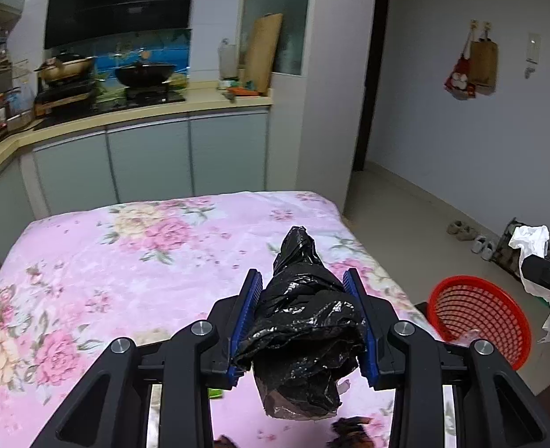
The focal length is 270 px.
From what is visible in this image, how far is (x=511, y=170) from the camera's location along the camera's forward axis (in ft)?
4.300

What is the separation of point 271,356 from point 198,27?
173.0cm

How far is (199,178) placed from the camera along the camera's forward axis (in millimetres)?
1221

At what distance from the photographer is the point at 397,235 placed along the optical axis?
1642 millimetres

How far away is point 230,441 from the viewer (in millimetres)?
171

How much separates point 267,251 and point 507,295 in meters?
0.436

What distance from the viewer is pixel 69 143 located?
2.740 feet

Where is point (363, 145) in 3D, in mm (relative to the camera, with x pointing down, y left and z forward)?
(-742, -834, 2435)

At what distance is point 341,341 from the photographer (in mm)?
75

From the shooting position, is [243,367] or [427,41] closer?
[243,367]

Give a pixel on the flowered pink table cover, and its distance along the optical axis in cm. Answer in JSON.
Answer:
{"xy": [101, 270], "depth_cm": 34.7}

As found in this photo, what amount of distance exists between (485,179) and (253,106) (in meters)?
1.665

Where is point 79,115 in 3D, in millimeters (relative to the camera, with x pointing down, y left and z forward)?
(-450, 864, 893)

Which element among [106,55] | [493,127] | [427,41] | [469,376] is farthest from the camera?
[427,41]

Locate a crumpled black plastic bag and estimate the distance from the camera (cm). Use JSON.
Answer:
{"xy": [301, 324], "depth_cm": 7.5}

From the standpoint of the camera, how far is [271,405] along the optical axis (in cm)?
8.1

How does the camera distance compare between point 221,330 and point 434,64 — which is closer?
point 221,330

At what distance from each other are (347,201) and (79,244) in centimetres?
184.1

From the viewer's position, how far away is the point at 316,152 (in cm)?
112.4
